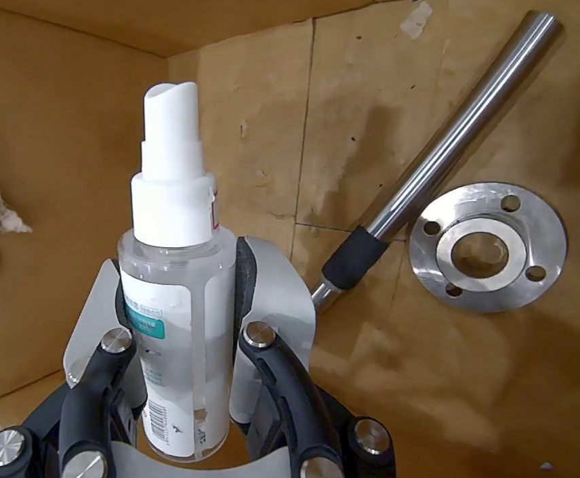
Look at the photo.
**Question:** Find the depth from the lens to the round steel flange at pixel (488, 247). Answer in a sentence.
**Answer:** From the viewpoint of this photo, the round steel flange at pixel (488, 247) is 16.7 cm away.

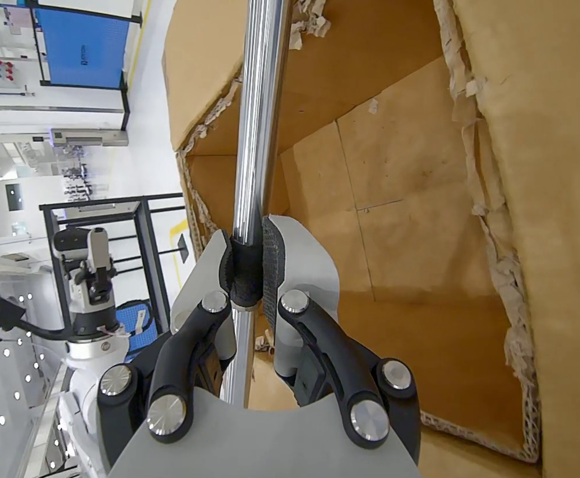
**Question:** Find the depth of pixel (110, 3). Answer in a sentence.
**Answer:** From the viewpoint of this photo, pixel (110, 3) is 263.9 cm away.

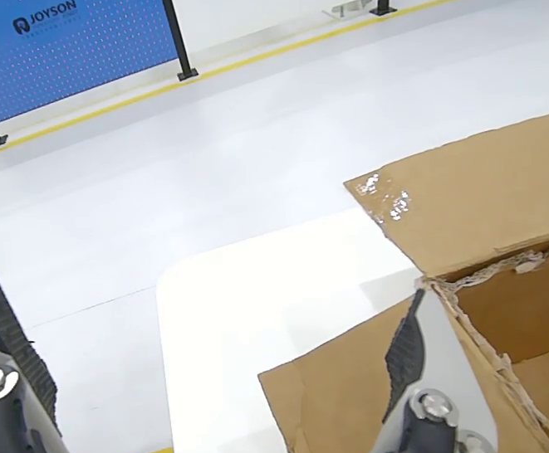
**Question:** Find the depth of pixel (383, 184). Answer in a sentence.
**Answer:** From the viewpoint of this photo, pixel (383, 184) is 32.1 cm away.

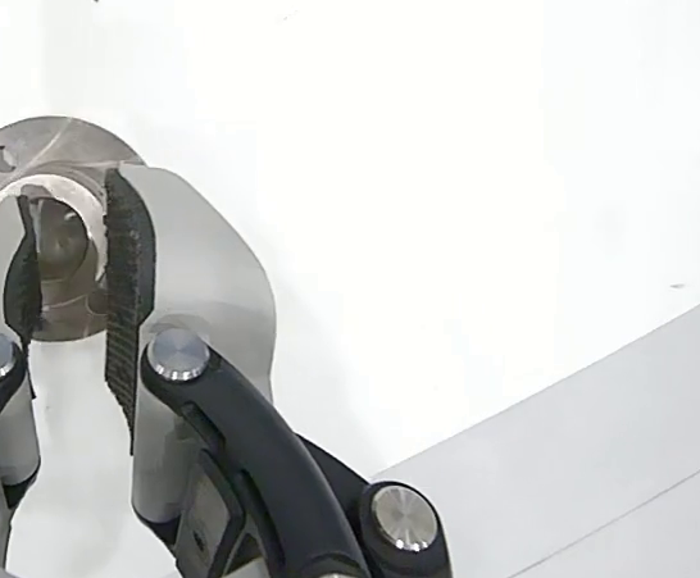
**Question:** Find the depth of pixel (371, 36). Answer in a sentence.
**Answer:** From the viewpoint of this photo, pixel (371, 36) is 15.8 cm away.

